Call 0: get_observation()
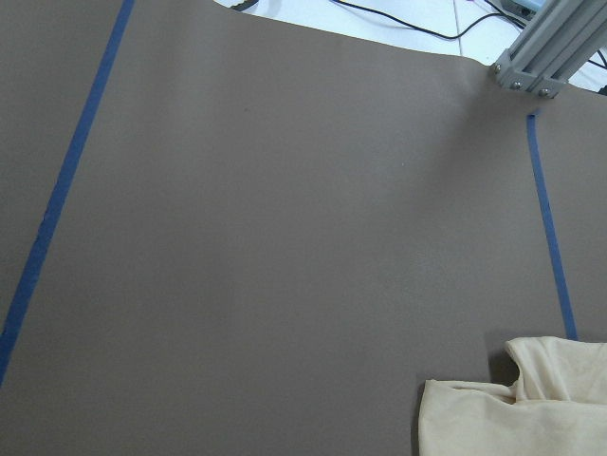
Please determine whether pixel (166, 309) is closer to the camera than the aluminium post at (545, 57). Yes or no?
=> Yes
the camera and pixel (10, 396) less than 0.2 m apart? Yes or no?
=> No
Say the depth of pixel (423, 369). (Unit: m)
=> Around 0.312 m
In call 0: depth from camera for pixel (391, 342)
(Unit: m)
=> Around 0.316 m
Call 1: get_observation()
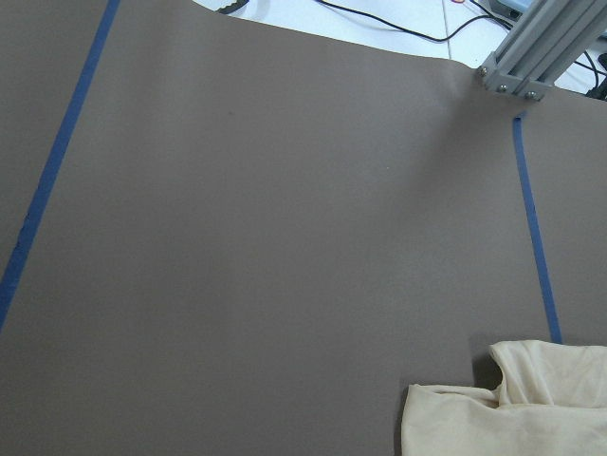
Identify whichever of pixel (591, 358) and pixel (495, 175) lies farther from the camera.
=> Pixel (495, 175)
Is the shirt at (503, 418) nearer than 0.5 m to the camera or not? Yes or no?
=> Yes
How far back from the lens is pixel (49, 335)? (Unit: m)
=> Around 0.273 m
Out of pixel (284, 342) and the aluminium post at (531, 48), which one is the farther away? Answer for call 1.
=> The aluminium post at (531, 48)
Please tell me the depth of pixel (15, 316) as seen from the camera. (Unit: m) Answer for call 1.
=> Around 0.274 m
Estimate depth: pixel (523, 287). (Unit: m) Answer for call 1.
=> Around 0.363 m
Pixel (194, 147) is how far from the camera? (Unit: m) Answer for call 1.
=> Around 0.353 m
